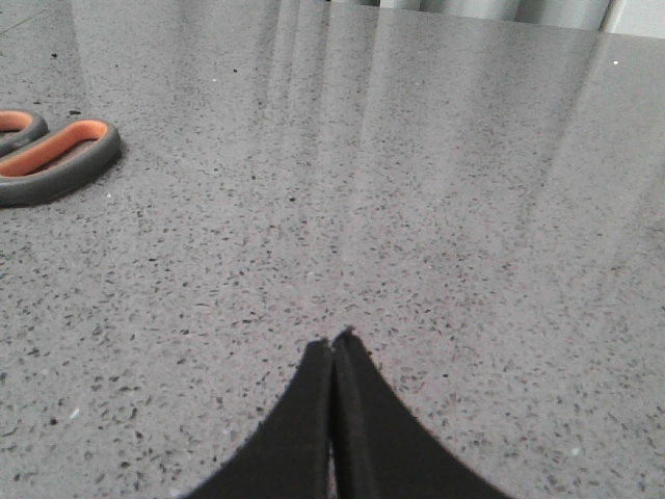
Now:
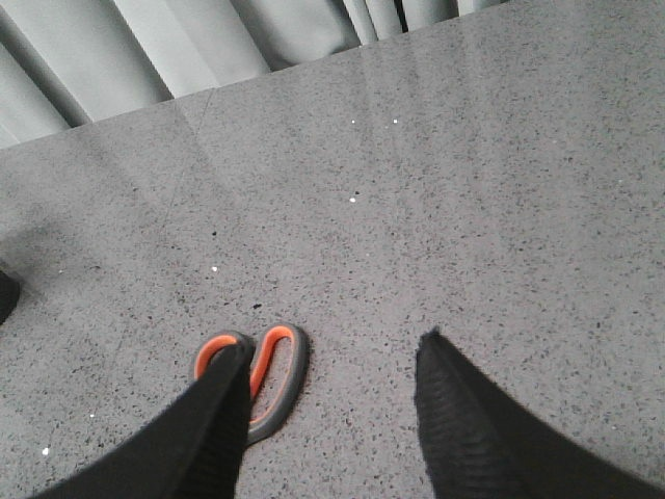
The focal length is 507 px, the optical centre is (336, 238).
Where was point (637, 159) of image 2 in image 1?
[503, 116]
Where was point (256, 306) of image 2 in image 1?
[73, 112]
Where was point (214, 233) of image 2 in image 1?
[54, 55]
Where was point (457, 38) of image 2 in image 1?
[373, 17]
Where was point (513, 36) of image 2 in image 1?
[422, 30]
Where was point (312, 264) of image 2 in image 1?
[159, 101]
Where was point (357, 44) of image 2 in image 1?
[279, 2]
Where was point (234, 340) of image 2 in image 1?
[28, 118]
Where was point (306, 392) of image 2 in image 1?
[98, 183]
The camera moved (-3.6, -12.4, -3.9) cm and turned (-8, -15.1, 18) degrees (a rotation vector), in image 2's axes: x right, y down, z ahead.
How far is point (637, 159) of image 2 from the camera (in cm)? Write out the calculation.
Match in image 1: (503, 116)
Lens distortion: small
With the camera's turn undone = (503, 116) rotated by (8, 15.1, -18) degrees = (612, -61)
Shift in y = -61 - 159 = -220 px
Pixels from centre = -61 - 238 = -299 px
Depth = (focal length * move down - pixels from centre * move ahead) / shift = (507 * (-12.4) - (-299) * (-3.9)) / (-220) = (-6286.8 - 1166.1) / (-220) = -7452.9 / (-220) = 33.9 cm
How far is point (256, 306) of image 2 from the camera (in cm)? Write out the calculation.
Match in image 1: (73, 112)
Lens distortion: small
With the camera's turn undone = (73, 112) rotated by (8, 15.1, -18) degrees = (184, 115)
Shift in y = 115 - 306 = -191 px
Pixels from centre = 115 - 238 = -123 px
Depth = (focal length * move down - pixels from centre * move ahead) / shift = (507 * (-12.4) - (-123) * (-3.9)) / (-191) = (-6286.8 - 479.7) / (-191) = -6766.5 / (-191) = 35.4 cm
